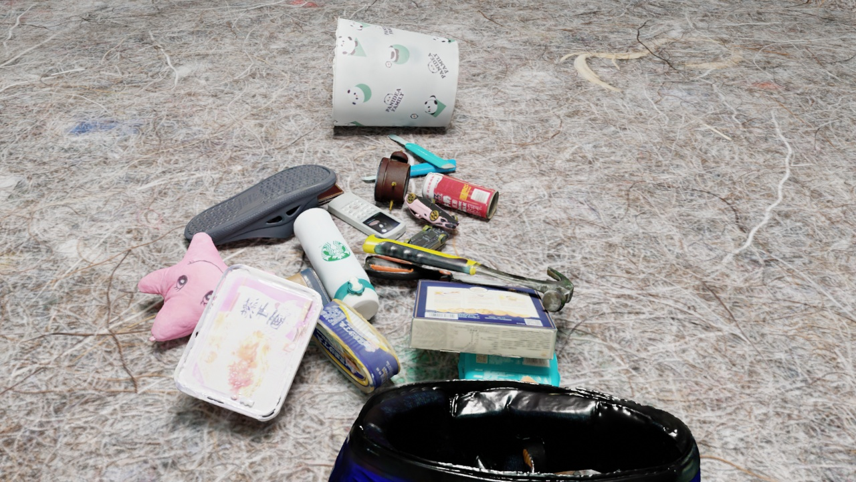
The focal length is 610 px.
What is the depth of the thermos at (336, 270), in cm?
94.4
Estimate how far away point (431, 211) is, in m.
1.056
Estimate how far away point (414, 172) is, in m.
1.194
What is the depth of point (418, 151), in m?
1.244
